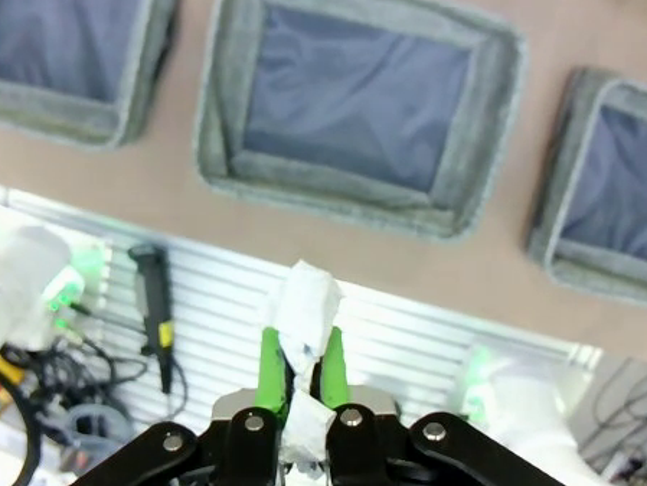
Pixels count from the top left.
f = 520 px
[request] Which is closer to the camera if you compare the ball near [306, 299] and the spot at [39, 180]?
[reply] the ball near [306, 299]
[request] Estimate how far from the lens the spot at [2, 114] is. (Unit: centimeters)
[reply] 49.4 centimeters
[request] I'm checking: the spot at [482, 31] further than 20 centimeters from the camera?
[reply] yep
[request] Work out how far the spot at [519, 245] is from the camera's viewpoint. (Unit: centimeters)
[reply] 58.7 centimeters
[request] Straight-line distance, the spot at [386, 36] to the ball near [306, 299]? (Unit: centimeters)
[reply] 43.5 centimeters
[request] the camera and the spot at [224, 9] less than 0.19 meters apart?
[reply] nope
